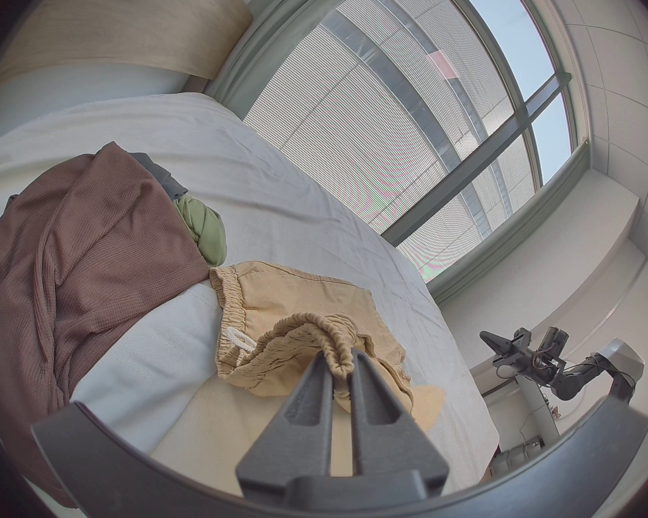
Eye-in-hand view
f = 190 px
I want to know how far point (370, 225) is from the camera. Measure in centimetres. 149.8
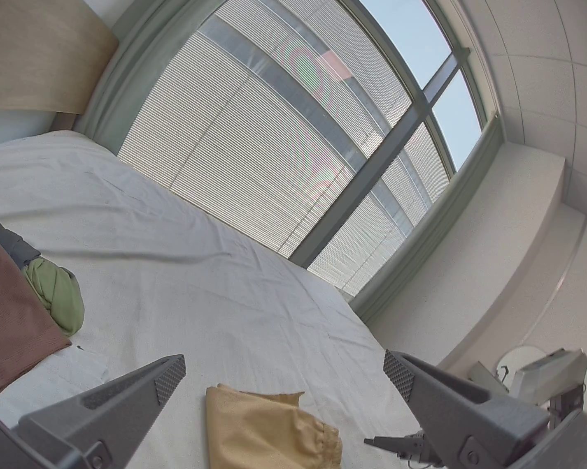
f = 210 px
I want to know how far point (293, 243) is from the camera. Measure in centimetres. 158.3
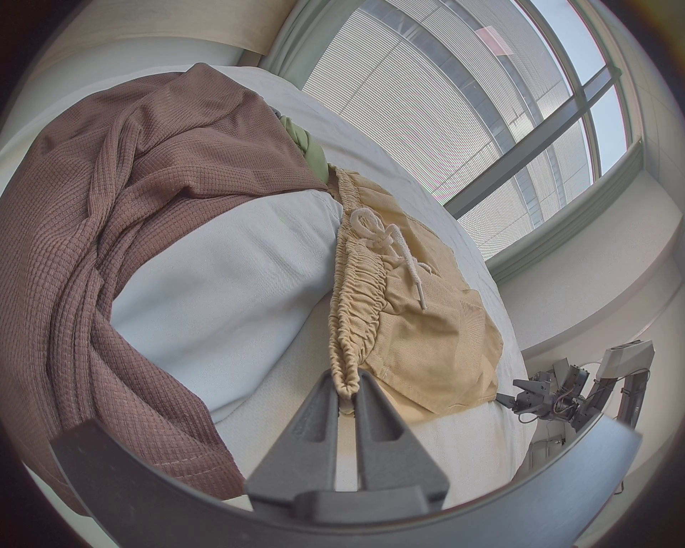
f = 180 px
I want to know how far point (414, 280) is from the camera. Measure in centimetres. 12.9
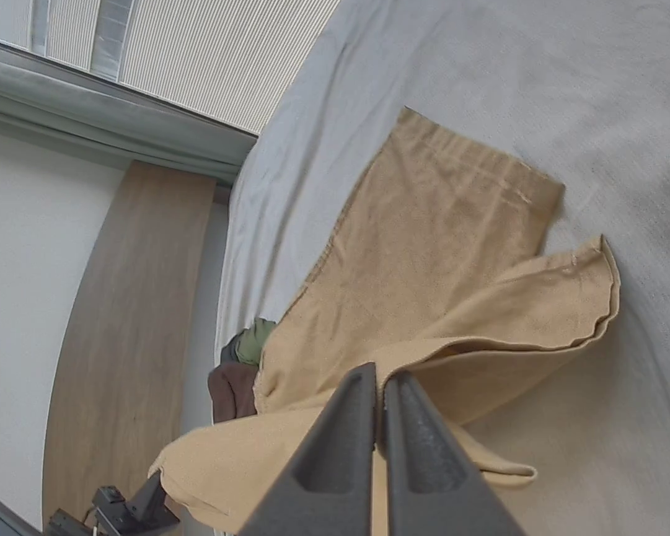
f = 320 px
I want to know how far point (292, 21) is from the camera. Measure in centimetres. 92.8
